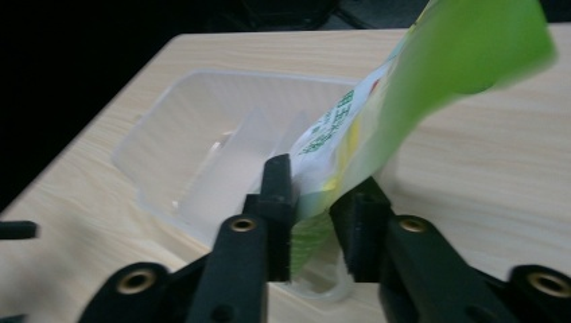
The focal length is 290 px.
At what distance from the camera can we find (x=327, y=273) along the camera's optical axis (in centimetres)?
23.0

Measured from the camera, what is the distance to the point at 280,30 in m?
1.617

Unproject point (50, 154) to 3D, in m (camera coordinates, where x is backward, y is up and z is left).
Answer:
(-1.023, 0.025, 0.826)

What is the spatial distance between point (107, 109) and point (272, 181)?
0.554 m

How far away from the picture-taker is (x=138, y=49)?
123.8cm

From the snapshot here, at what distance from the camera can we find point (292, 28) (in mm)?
1601

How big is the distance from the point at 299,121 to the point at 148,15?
1.314m

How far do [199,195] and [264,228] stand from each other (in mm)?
216

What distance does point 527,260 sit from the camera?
0.633 feet

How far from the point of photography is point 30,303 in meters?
0.323

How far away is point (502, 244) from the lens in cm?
20.3

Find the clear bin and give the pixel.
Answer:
(195, 148)

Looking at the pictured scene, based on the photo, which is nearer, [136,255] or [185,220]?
[185,220]

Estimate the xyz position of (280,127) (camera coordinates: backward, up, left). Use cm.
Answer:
(-30.3, 3.5, 0.4)

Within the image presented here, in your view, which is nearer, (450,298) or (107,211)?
(450,298)

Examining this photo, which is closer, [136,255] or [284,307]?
[284,307]

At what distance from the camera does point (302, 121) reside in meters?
0.256

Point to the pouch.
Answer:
(377, 121)

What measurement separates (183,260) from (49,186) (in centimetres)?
31.6
